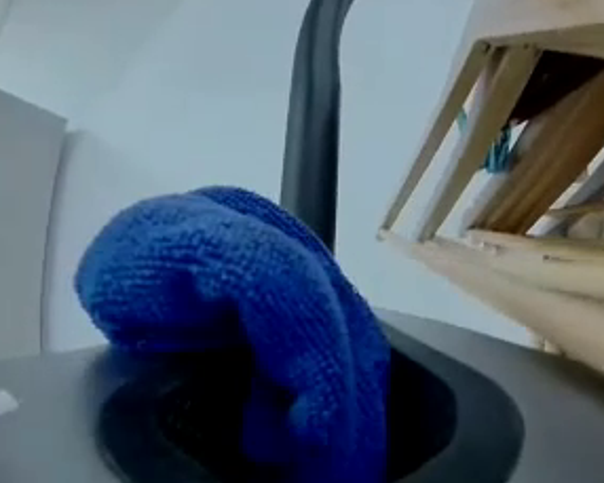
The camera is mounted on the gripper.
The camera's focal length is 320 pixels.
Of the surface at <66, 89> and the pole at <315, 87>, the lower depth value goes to the pole at <315, 87>.
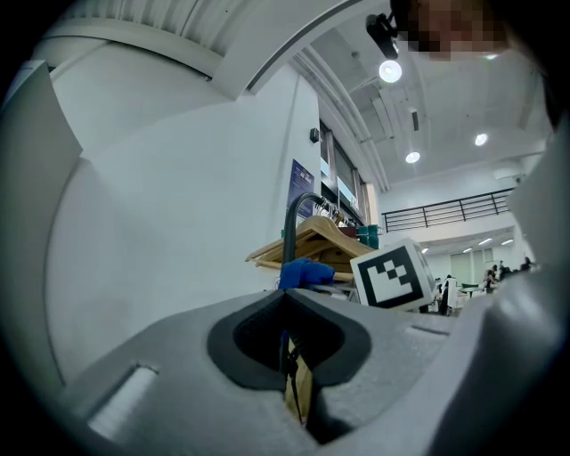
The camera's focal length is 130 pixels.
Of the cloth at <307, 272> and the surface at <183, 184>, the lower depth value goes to the cloth at <307, 272>.
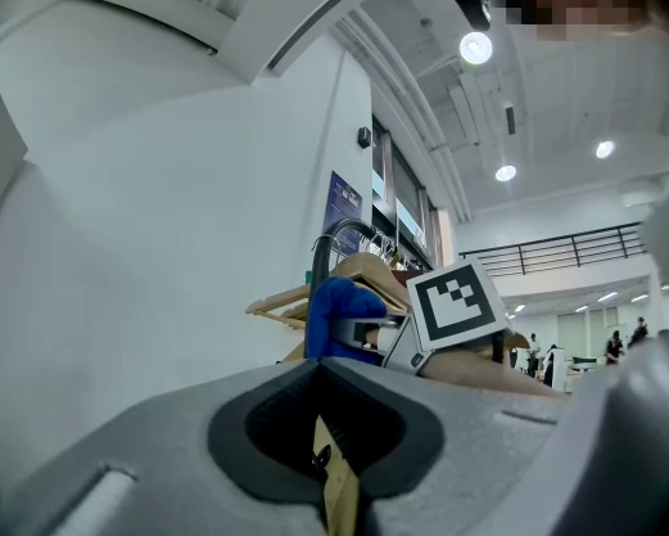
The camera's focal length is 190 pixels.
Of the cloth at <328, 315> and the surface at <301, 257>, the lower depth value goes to the cloth at <328, 315>.
